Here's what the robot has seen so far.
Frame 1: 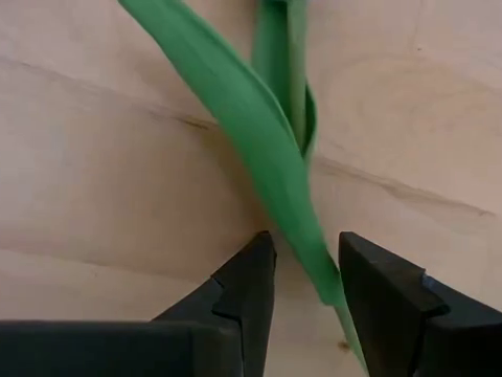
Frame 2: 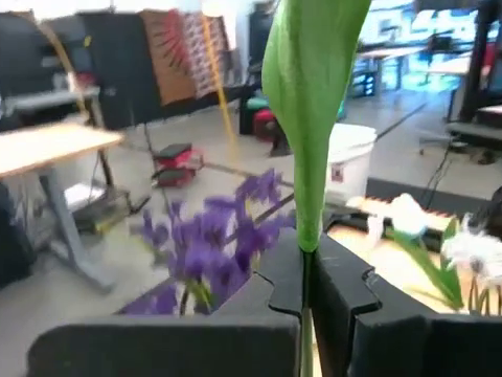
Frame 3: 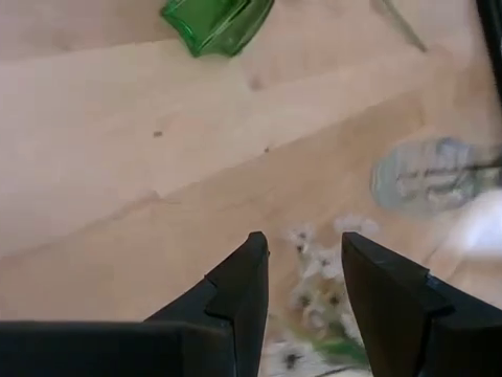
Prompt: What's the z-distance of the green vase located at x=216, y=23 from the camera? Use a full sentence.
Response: The range from the camera to the green vase located at x=216, y=23 is 21.8 cm.

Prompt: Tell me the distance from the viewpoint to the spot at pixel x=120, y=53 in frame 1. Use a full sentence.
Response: The picture puts the spot at pixel x=120, y=53 in frame 1 at a depth of 9.4 cm.

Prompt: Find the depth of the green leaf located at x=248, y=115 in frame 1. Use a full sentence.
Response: As far as I can tell, the green leaf located at x=248, y=115 in frame 1 is 9.3 cm from the camera.

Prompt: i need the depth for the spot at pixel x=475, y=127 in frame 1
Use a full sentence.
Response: The depth at the spot at pixel x=475, y=127 in frame 1 is 12.6 cm.

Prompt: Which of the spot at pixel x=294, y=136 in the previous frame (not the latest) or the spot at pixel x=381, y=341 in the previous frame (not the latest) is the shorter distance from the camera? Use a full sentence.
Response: Out of the spot at pixel x=294, y=136 in the previous frame (not the latest) and the spot at pixel x=381, y=341 in the previous frame (not the latest), closest to the camera is the spot at pixel x=381, y=341 in the previous frame (not the latest).

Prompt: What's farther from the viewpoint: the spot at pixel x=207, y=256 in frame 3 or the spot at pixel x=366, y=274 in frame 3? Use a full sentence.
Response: Of the spot at pixel x=207, y=256 in frame 3 and the spot at pixel x=366, y=274 in frame 3, the one sitting further away is the spot at pixel x=207, y=256 in frame 3.

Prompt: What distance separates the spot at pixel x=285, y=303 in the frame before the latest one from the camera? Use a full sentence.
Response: As far as I can tell, the spot at pixel x=285, y=303 in the frame before the latest one is 6.2 cm from the camera.

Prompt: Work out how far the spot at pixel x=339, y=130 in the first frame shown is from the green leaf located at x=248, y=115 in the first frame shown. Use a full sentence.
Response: The green leaf located at x=248, y=115 in the first frame shown lies at a distance from the spot at pixel x=339, y=130 in the first frame shown of about 3.5 cm.

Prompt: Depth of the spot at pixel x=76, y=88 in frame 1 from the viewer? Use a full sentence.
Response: The depth at the spot at pixel x=76, y=88 in frame 1 is 9.2 cm.

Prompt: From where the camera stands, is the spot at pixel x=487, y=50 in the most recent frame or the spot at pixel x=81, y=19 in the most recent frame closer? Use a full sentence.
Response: Of the spot at pixel x=81, y=19 in the most recent frame and the spot at pixel x=487, y=50 in the most recent frame, the one nearer the lens is the spot at pixel x=81, y=19 in the most recent frame.

